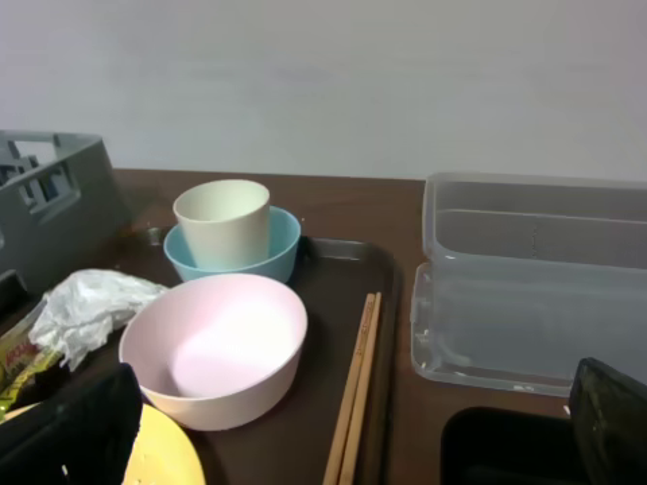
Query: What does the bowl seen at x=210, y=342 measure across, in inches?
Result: Roughly 4.6 inches.
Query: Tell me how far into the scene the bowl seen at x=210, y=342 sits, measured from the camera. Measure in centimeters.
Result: Maybe 33.1 centimeters.
